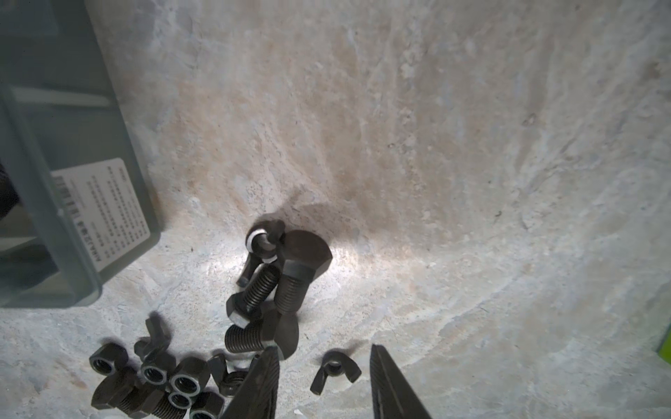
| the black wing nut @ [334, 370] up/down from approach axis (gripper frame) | 6 cm down |
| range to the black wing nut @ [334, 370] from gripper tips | 7 cm |
